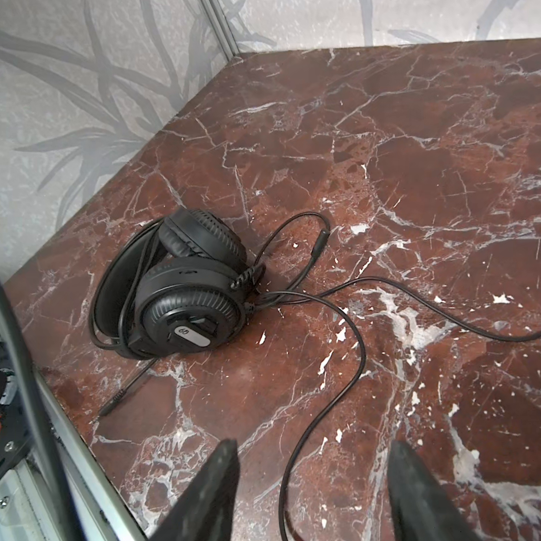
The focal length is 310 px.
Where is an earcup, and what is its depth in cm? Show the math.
Position in the image: (194, 233)
Edges: (161, 225), (245, 249)
Apparent size = √((245 − 161)² + (249 − 225)²) = 87 px
Actual size ≈ 8.6 cm
Distance from the camera = focal length × actual size ÷ apparent size = 310 × 8.6 ÷ 87 = 30.6 cm
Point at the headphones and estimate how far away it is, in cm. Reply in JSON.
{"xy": [178, 281], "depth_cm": 26.8}
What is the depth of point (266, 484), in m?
0.255
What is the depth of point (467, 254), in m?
0.304
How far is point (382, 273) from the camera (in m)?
0.323
